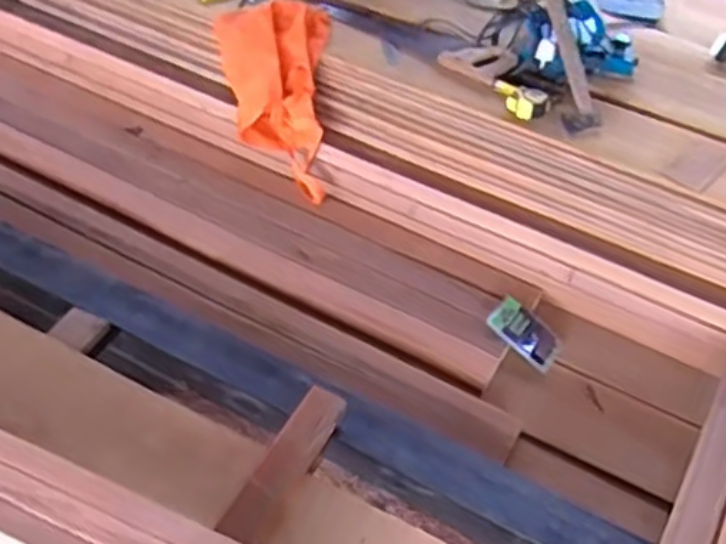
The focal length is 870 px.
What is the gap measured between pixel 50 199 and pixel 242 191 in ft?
1.472

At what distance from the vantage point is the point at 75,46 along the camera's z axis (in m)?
2.259

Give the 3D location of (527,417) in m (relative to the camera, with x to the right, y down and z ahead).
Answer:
(0.325, 0.287, 1.709)

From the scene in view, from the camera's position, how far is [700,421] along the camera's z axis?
168.7 centimetres

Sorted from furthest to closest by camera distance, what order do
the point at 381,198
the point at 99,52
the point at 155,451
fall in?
the point at 99,52 → the point at 381,198 → the point at 155,451

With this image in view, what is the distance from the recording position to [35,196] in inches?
82.62

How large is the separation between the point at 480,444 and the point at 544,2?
97.2cm

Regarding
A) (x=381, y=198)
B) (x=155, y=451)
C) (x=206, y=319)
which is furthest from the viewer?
(x=381, y=198)

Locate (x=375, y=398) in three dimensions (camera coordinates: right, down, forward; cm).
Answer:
(2.5, 24.2, 166.2)

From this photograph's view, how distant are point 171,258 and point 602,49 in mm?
1056

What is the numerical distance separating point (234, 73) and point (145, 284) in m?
0.549

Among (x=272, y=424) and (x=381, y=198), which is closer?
(x=272, y=424)

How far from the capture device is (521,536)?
1511 mm

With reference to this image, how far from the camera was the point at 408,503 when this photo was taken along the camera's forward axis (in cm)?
167.8

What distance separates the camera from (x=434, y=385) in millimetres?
1720

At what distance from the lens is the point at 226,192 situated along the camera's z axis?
2.101m

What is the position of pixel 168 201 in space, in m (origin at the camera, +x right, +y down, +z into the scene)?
(-0.482, -0.176, 2.168)

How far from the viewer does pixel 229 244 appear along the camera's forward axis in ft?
6.758

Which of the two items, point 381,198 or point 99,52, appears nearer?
point 381,198

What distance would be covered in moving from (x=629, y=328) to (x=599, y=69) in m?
0.578

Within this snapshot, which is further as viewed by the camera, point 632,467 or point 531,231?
point 531,231

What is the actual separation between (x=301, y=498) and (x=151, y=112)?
3.801ft

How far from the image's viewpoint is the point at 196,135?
2.166 meters
